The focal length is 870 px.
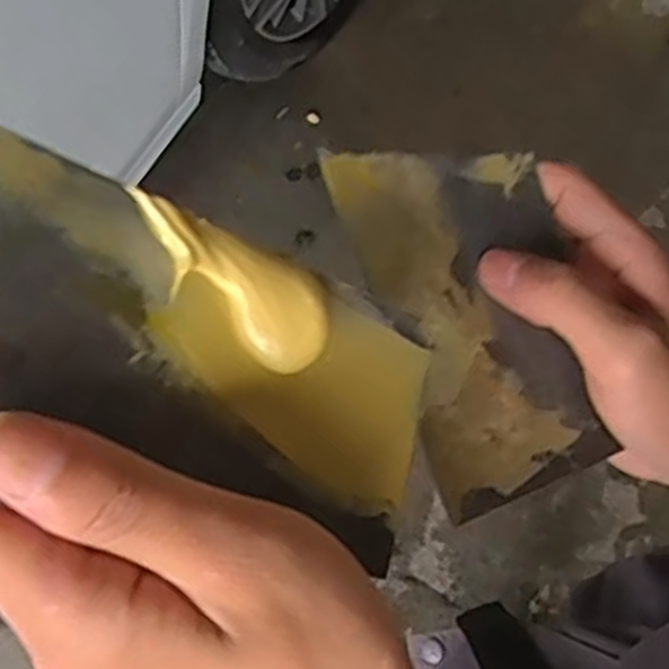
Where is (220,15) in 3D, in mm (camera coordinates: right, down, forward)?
(-173, -487, 1331)

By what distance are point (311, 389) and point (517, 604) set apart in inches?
46.46

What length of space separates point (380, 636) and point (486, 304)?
5.22 inches

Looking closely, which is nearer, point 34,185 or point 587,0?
point 34,185

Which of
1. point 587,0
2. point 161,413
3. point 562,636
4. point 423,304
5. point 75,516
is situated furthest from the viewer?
point 587,0

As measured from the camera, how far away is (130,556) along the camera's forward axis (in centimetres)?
18.5

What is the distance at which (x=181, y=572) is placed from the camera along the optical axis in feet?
0.609

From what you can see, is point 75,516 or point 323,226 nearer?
point 75,516

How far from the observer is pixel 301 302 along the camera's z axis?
0.711ft

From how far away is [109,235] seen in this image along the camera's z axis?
0.656ft

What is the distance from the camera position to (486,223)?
307mm

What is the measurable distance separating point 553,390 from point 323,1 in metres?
1.465

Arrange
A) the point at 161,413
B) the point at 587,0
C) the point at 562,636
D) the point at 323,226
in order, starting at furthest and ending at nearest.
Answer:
the point at 587,0 > the point at 323,226 > the point at 562,636 > the point at 161,413

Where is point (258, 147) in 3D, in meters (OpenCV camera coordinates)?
(-0.133, -0.333, 1.552)

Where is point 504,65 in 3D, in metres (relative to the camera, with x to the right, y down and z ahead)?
(0.341, -0.537, 1.706)

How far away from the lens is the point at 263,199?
1507mm

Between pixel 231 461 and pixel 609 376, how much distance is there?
13.5 centimetres

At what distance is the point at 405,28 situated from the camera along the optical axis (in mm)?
1753

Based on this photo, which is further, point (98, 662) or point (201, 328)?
point (201, 328)

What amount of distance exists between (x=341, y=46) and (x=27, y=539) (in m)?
1.642

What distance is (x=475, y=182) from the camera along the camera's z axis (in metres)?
0.306

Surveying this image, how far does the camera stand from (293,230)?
1.529 meters

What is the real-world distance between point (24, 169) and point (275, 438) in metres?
0.087
